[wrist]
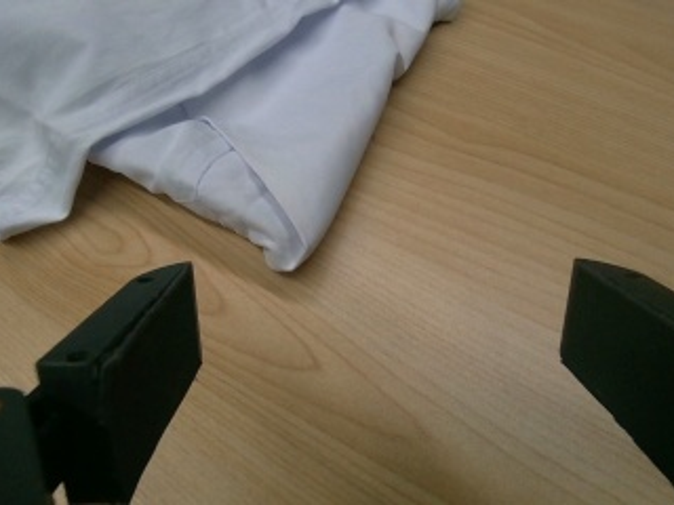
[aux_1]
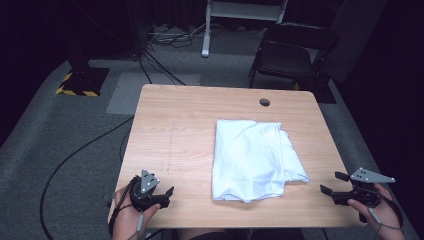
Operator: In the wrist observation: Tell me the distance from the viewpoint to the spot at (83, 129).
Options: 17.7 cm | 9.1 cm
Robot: 17.7 cm
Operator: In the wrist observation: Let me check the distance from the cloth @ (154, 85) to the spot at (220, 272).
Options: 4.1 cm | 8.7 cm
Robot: 8.7 cm
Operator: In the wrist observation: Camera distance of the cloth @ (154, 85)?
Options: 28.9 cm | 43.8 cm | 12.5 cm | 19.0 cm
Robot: 19.0 cm
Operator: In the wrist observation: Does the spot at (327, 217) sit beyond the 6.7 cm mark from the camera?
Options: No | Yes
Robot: Yes
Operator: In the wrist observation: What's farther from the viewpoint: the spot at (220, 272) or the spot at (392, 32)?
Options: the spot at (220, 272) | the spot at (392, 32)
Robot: the spot at (392, 32)
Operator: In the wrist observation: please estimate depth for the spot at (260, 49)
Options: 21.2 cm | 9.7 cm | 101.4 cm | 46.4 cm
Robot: 21.2 cm
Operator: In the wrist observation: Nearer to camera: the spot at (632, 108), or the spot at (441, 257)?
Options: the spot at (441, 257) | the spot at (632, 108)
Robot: the spot at (441, 257)
